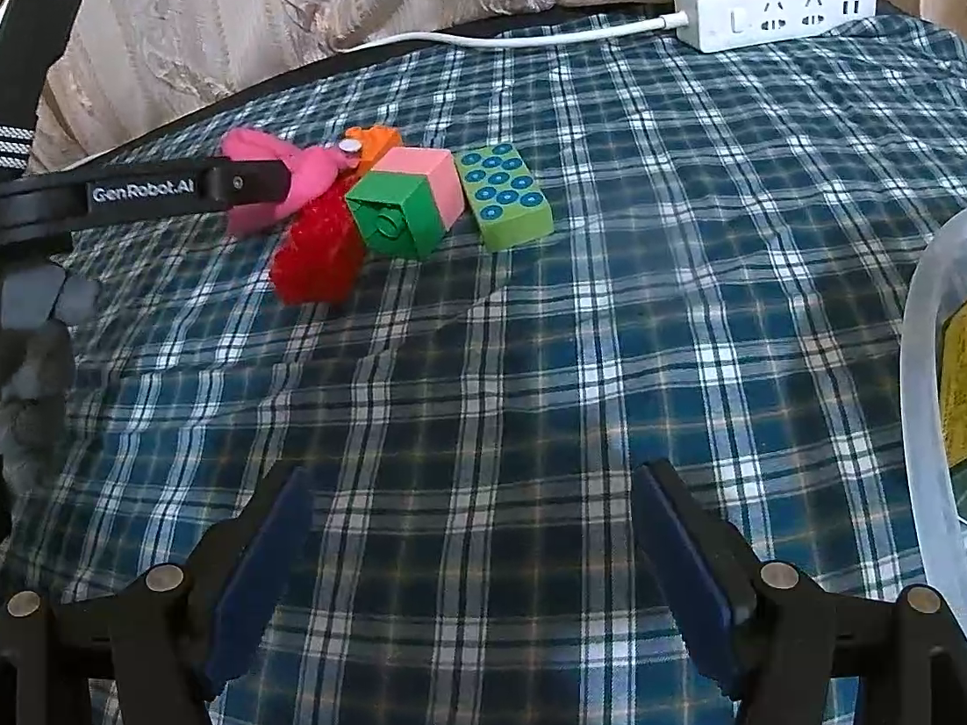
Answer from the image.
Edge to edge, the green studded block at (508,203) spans three centimetres.
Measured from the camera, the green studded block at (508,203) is twenty-one centimetres away.
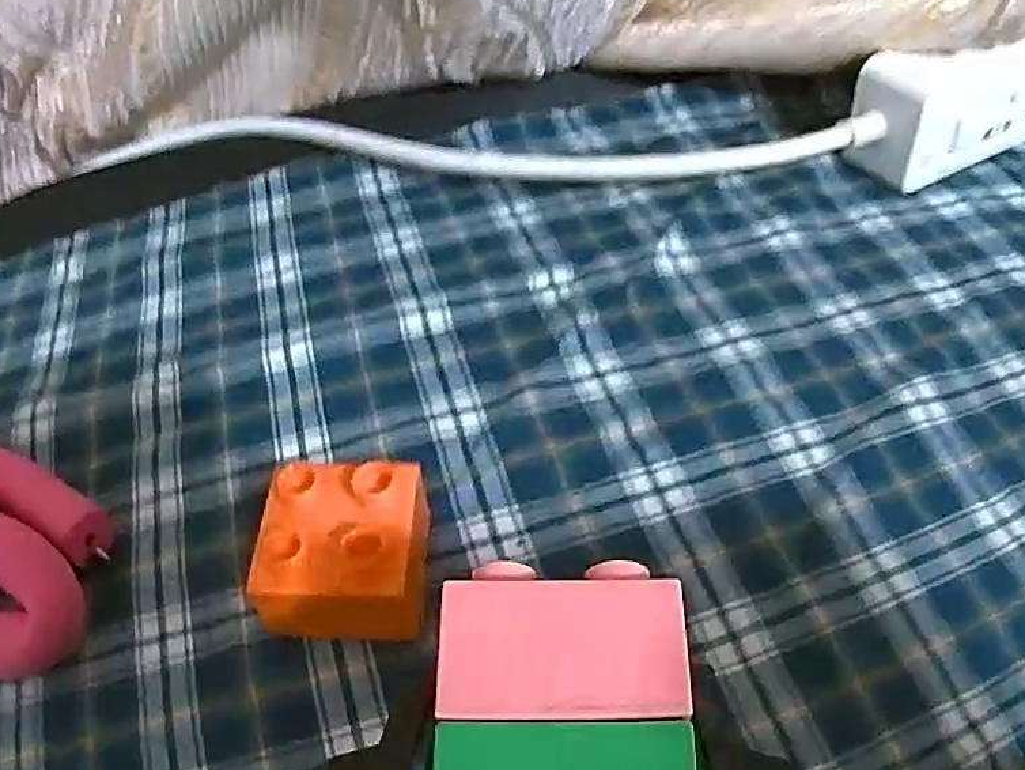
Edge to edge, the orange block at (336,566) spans three centimetres.
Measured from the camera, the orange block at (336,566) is fifteen centimetres away.
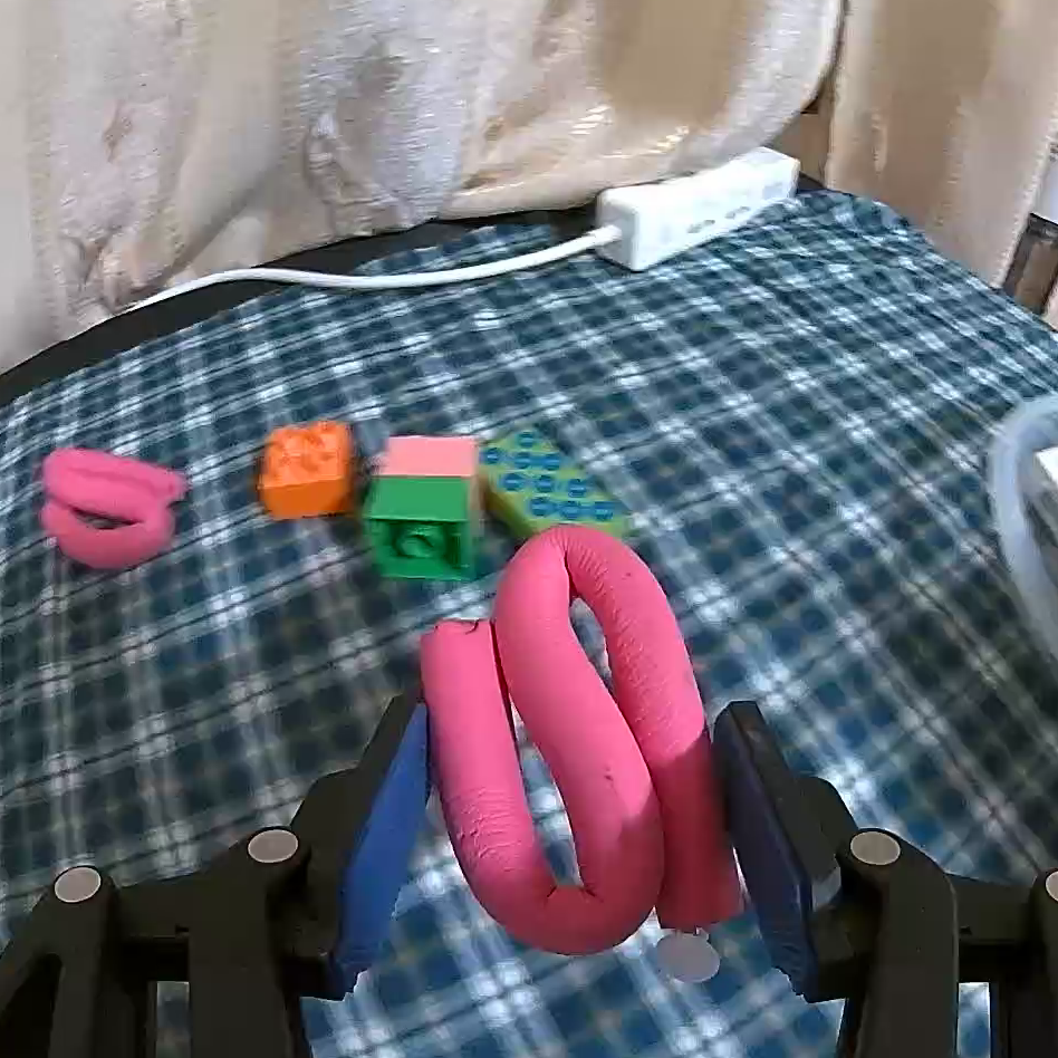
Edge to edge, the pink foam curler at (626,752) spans four centimetres.
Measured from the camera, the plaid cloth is thirty-two centimetres away.
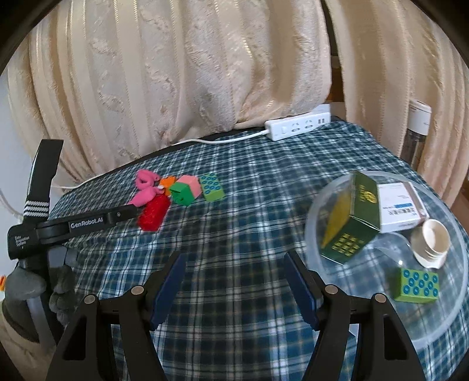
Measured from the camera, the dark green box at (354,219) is eleven centimetres away.
